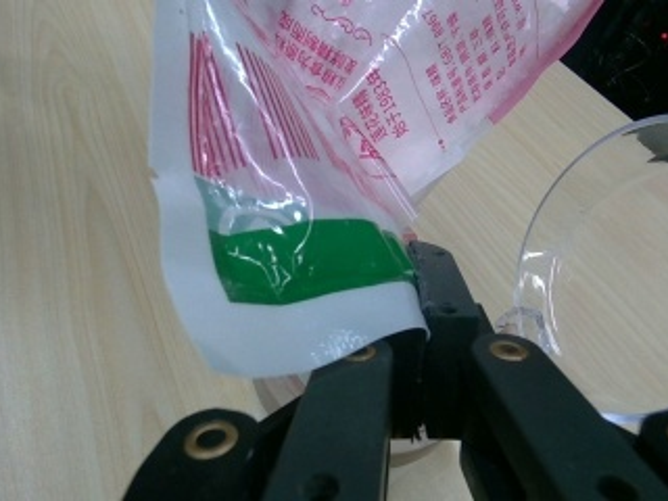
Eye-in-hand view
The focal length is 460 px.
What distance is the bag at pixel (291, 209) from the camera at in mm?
86 mm
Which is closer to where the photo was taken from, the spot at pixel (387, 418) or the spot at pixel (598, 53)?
the spot at pixel (387, 418)
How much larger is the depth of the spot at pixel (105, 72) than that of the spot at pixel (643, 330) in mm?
75 mm
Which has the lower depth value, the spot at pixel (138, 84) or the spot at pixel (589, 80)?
the spot at pixel (138, 84)
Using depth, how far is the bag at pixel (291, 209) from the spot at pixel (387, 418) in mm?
43 mm
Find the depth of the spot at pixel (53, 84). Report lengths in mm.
342 mm
